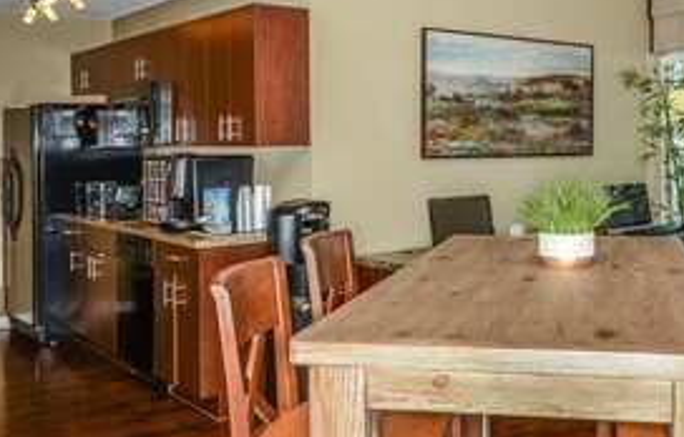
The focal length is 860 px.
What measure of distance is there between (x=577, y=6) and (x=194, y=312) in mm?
3445

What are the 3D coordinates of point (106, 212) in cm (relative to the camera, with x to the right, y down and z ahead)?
(-157, -5, 592)

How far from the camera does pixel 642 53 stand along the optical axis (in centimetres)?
637

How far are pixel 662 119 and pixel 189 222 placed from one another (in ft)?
11.7

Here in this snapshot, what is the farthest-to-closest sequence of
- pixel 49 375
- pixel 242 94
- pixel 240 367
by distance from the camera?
pixel 49 375 > pixel 242 94 > pixel 240 367

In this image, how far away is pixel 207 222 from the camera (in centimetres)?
495

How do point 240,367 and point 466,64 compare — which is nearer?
point 240,367

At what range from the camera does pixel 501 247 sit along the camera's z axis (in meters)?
2.82

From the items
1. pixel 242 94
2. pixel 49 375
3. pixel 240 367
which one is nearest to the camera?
pixel 240 367

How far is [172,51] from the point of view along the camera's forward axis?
5282 millimetres

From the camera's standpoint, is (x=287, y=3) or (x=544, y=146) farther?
(x=544, y=146)

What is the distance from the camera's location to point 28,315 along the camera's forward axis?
6.42 metres

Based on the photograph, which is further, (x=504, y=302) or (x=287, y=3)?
(x=287, y=3)

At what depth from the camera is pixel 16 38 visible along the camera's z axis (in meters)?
6.71

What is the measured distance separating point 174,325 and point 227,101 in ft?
4.06

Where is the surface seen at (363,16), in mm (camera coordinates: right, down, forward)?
(129, -1165, 4863)

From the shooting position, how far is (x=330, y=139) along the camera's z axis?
4785 millimetres

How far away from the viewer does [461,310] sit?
72.0 inches

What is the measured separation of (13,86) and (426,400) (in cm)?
596

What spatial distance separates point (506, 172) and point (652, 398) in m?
4.20

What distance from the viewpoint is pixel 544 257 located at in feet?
8.27

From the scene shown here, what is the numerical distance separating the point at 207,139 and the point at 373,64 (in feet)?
3.40

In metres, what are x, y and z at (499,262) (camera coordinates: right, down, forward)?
(0.46, 0.13, 2.49)
